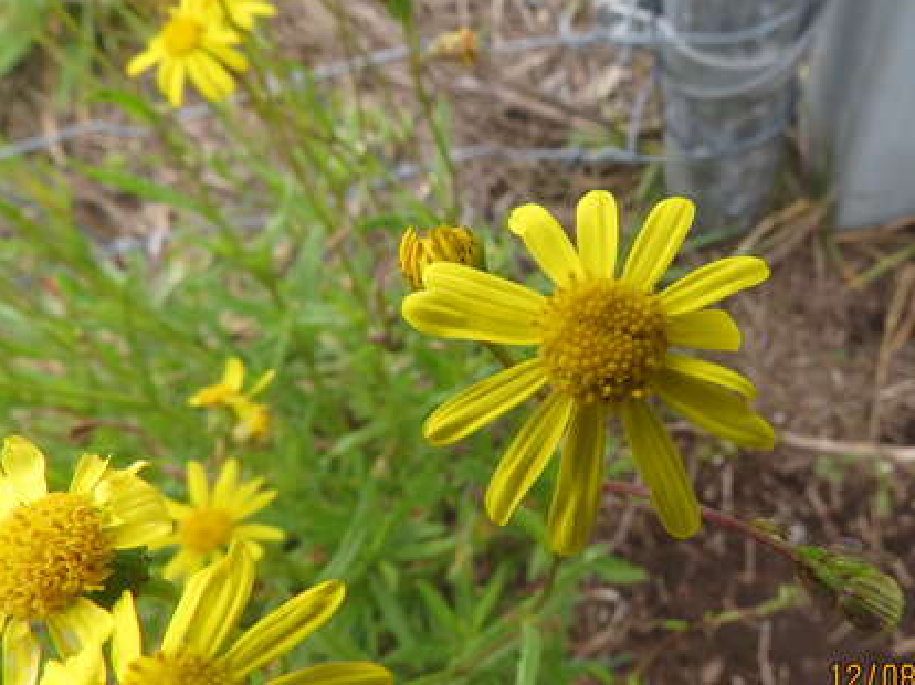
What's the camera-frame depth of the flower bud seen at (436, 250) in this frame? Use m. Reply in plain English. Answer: 0.066 metres.
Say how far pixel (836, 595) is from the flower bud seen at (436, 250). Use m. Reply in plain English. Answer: I get 0.035 metres.
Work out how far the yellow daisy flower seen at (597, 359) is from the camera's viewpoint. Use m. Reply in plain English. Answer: Depth: 0.066 metres.
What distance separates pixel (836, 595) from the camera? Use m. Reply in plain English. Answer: The camera is 0.066 metres from pixel (836, 595).
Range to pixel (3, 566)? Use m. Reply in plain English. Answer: Its depth is about 0.068 metres.
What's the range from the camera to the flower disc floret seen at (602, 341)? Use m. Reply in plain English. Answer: About 0.067 metres from the camera.
